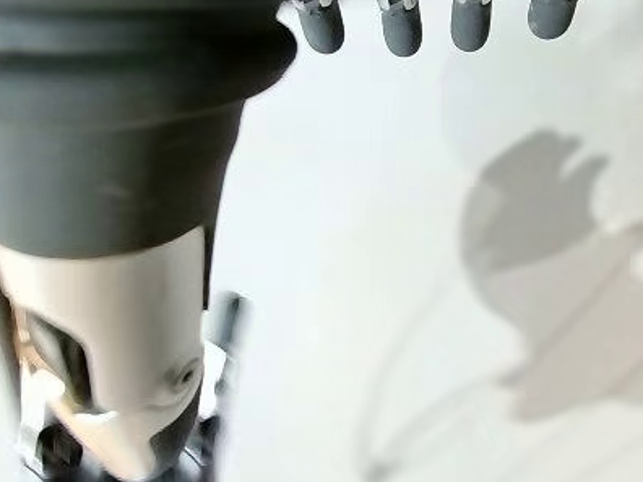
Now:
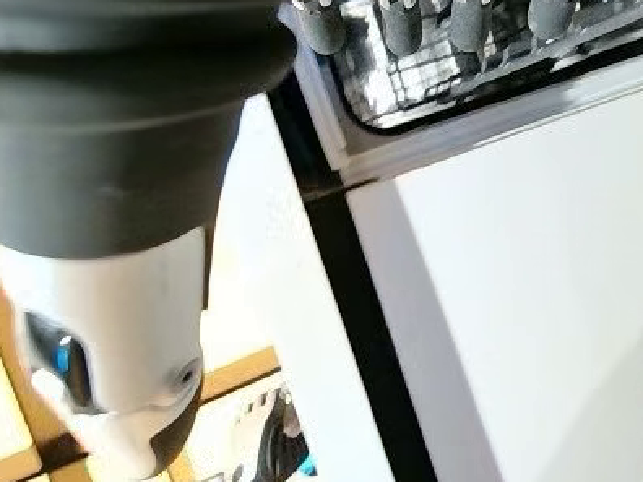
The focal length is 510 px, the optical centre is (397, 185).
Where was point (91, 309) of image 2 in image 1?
on the gripper
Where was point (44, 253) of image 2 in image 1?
on the gripper
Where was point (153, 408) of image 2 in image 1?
on the gripper
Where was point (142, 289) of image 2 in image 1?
on the gripper
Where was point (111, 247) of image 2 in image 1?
on the gripper
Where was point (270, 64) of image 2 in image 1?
on the gripper
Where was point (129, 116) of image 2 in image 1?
on the gripper
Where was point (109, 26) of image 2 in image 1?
on the gripper
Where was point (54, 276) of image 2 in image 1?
on the gripper
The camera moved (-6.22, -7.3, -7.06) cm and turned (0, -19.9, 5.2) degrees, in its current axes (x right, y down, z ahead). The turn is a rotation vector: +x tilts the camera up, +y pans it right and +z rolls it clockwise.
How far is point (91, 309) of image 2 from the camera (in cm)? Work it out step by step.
Match in image 1: it moves with the camera, so can't triangulate
Estimated depth ≈ 7.3 cm
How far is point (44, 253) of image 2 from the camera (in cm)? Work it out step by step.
Match in image 1: it moves with the camera, so can't triangulate
Estimated depth ≈ 6.7 cm
